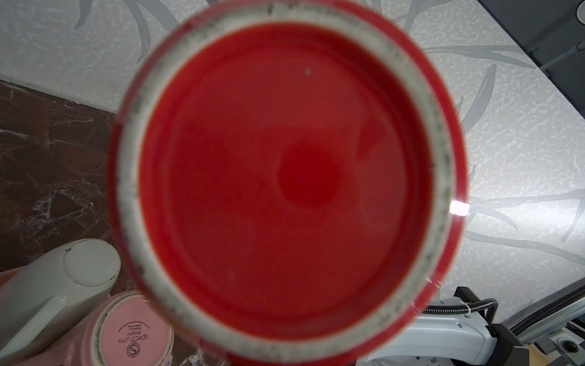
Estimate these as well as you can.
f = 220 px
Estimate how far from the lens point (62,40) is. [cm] 40.5 cm
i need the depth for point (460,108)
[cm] 60.8 cm
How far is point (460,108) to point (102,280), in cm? 82.2 cm
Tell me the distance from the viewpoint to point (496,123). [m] 0.588 m
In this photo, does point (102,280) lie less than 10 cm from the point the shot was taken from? nope
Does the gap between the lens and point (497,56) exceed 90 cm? nope
